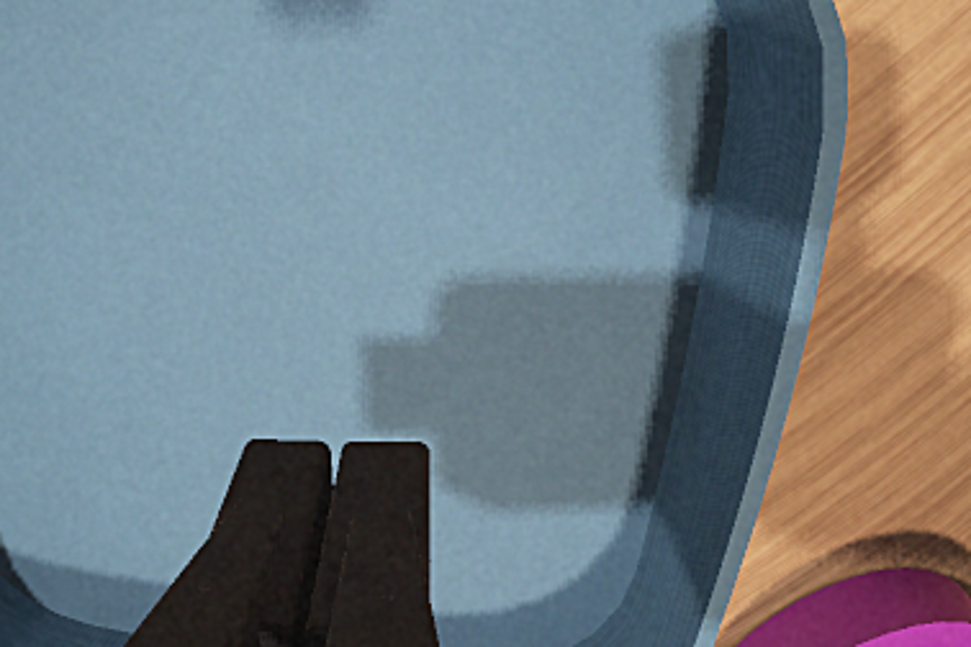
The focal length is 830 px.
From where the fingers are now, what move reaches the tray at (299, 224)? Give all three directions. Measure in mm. Go 18 mm left, 4 mm up and 88 mm forward.
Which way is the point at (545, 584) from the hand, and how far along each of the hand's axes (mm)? Head 38 mm right, 86 mm down and 86 mm forward.
